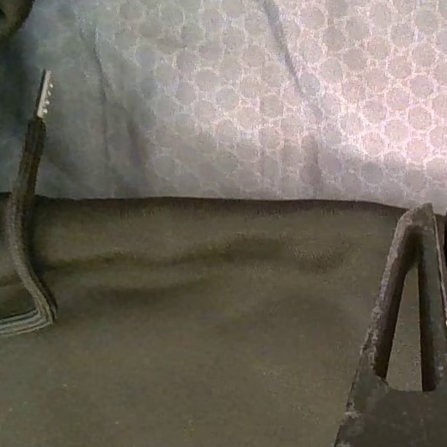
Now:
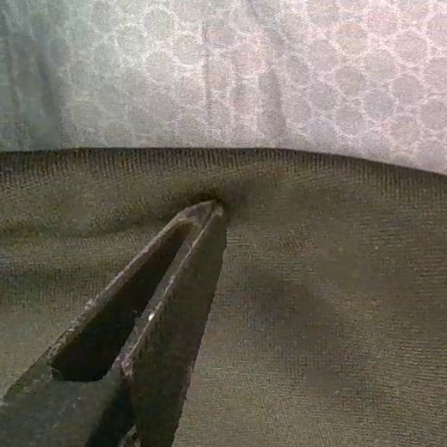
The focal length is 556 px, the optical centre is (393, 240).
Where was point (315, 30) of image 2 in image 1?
[347, 105]
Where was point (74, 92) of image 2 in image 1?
[157, 149]
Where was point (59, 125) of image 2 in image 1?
[142, 174]
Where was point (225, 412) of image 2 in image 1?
[268, 405]
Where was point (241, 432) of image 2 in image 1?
[281, 423]
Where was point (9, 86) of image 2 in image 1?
[105, 144]
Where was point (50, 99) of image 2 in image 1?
[136, 154]
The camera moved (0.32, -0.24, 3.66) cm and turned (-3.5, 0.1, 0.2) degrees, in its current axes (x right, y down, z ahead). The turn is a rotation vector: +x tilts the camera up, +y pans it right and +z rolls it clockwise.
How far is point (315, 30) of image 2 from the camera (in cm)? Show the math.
In image 1: (347, 105)
Lens distortion: small
With the camera's turn undone = (347, 105) rotated by (3.5, -0.1, -0.2) degrees = (345, 69)
Disparity in y = 69 - 30 = 39 px
Pixels from centre = 69 - 240 = -171 px
Depth = (focal length * move down - pixels from centre * move ahead) / disparity = (556 * (-0.24) - (-171) * 3.66) / 39 = (-133.44 - (-625.86)) / 39 = 492.42 / 39 = 12.6 cm
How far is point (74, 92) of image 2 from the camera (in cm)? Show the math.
In image 1: (157, 149)
Lens distortion: small
With the camera's turn undone = (157, 149) rotated by (3.5, -0.1, -0.2) degrees = (153, 114)
Disparity in x = 153 - 74 = 79 px
Pixels from centre = 153 - 393 = -240 px
Depth = (focal length * move right - pixels from centre * move ahead) / disparity = (556 * 0.32 - (-240) * 3.66) / 79 = (177.92 - (-878.4)) / 79 = 1056.32 / 79 = 13.4 cm
